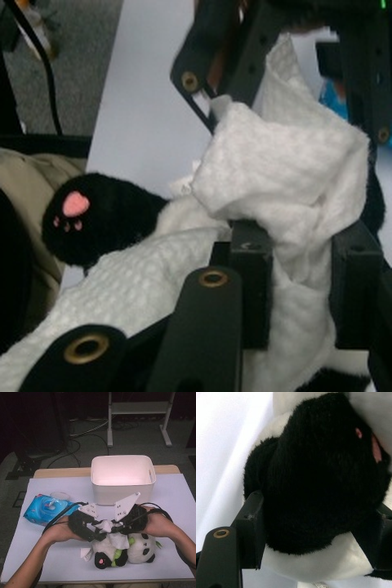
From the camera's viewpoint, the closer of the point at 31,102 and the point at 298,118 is the point at 298,118.
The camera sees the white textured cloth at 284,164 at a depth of 8.4 centimeters.
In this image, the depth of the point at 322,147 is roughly 8.2 centimeters.
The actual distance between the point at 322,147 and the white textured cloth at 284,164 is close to 1.0 centimeters.
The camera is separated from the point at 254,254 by 7.5 centimeters.
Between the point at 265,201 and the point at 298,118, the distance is 2.4 centimeters.
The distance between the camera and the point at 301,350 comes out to 7.9 centimeters.
